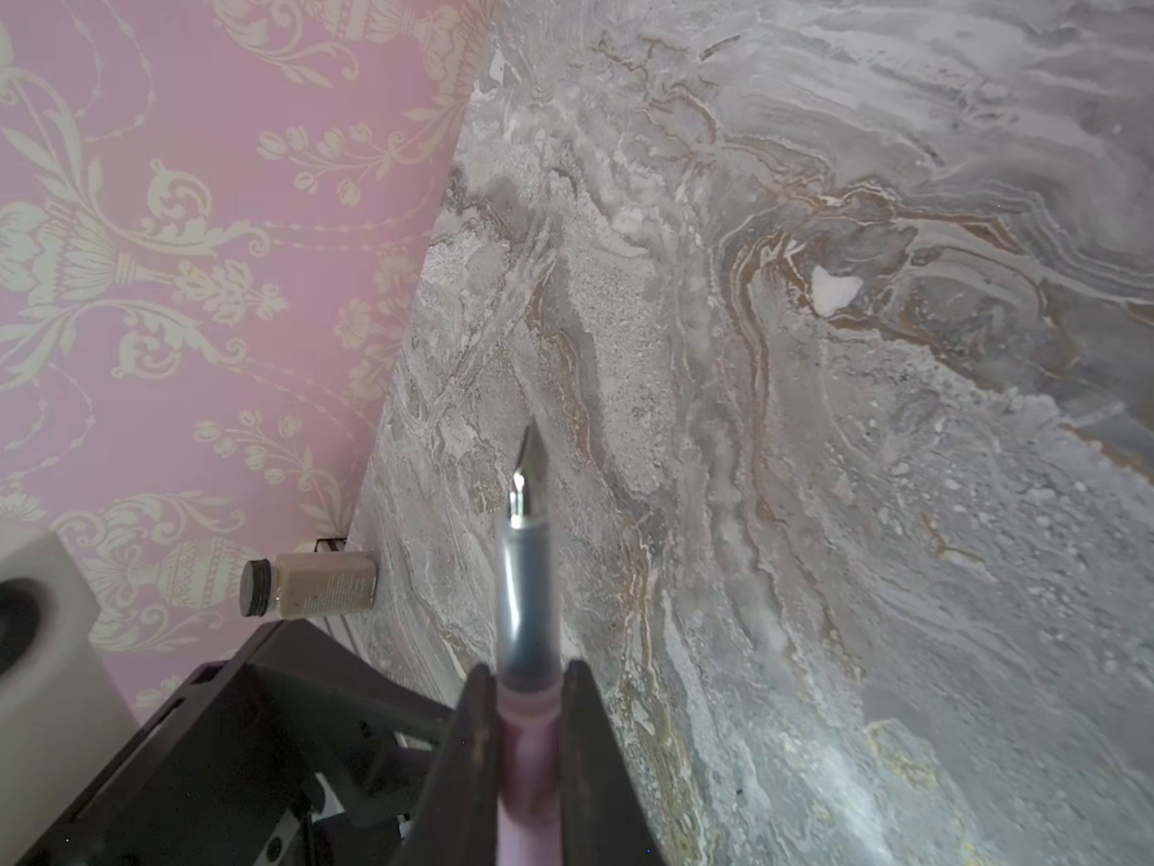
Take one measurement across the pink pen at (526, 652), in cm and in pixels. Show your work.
Real span ≈ 1.0 cm
Edge pixels: (496, 652), (560, 652)
Apparent span = 560 - 496 = 64 px
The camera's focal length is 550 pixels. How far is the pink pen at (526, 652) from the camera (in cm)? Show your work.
Depth = focal length * real span / apparent span = 550 * 1.0 / 64 = 8.6 cm
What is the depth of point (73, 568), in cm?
12.4
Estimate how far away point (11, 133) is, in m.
0.398
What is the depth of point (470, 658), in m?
0.385
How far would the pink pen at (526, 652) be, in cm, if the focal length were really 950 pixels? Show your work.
Depth = focal length * real span / apparent span = 950 * 1.0 / 64 = 14.8 cm
